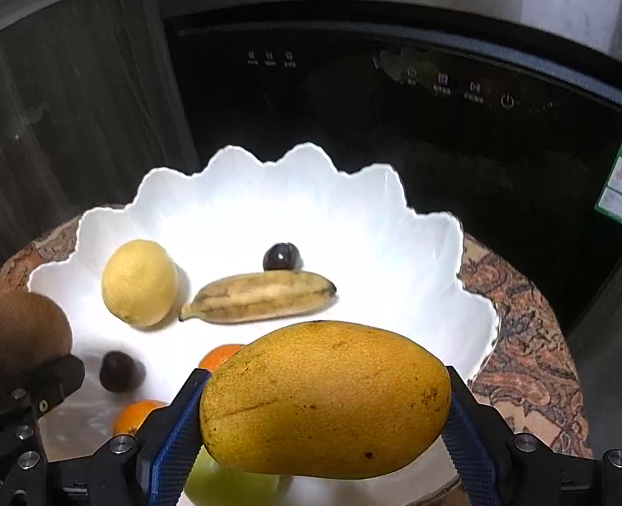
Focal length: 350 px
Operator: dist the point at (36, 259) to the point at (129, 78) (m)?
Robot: Looks like 0.299 m.
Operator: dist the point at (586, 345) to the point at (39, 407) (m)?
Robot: Looks like 0.477 m.
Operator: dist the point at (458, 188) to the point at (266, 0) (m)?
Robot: Looks like 0.271 m.
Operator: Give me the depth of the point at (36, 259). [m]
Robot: Around 0.316 m.
